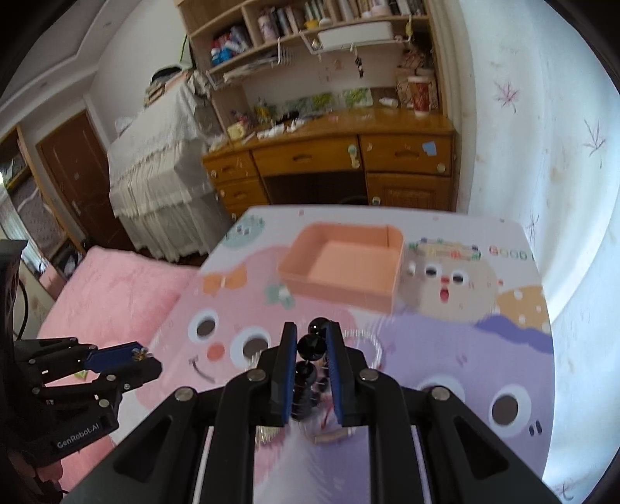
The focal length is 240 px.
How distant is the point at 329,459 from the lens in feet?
0.653

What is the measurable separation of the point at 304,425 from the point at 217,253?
0.413 meters

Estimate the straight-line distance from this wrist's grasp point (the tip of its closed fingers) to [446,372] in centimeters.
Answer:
21.1

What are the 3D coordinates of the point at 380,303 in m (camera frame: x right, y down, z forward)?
(0.090, 0.047, 0.298)

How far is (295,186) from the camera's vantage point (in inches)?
51.41

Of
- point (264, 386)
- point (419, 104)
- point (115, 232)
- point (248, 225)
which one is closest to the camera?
point (264, 386)

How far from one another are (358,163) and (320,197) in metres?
0.678

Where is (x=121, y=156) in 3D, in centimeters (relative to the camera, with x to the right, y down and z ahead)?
(-167.6, -97.5, 141.5)

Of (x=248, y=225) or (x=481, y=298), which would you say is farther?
(x=248, y=225)

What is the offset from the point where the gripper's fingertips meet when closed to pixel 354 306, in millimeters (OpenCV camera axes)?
(61, 19, 200)

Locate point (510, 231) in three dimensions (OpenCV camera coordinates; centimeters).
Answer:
(39.3, -7.0, 34.1)

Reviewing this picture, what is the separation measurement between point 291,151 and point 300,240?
66.0 centimetres

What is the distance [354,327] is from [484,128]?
1.518 ft

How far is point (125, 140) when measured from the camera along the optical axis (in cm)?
131.5

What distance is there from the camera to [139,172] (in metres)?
1.288

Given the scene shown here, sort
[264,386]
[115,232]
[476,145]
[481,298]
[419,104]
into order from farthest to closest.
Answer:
1. [115,232]
2. [419,104]
3. [476,145]
4. [481,298]
5. [264,386]

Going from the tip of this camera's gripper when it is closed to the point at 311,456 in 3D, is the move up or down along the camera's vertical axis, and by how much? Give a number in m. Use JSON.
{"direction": "down", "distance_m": 0.177}

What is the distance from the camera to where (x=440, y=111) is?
0.764 m

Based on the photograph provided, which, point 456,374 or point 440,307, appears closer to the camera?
point 456,374

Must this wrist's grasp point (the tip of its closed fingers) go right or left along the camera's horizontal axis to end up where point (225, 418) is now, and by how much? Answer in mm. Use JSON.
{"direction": "left", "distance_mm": 24}

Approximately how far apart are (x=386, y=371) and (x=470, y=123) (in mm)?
576

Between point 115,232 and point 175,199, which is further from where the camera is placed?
point 115,232

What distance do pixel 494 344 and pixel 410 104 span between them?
3.611 feet

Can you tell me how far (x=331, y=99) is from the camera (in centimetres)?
111.5

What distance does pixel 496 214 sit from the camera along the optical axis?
410 mm

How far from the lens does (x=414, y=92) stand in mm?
687

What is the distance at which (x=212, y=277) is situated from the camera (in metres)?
0.466
